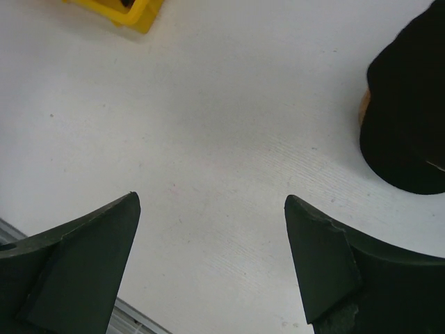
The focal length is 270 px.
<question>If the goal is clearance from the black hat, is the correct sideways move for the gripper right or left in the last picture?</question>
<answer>Left</answer>
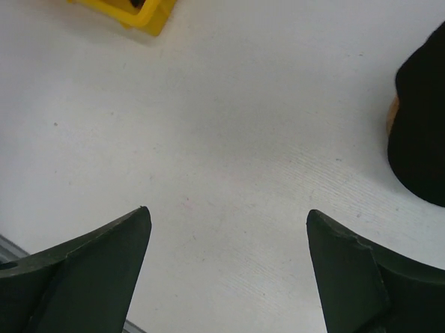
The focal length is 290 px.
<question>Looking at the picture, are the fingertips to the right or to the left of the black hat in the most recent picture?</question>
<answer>Left</answer>
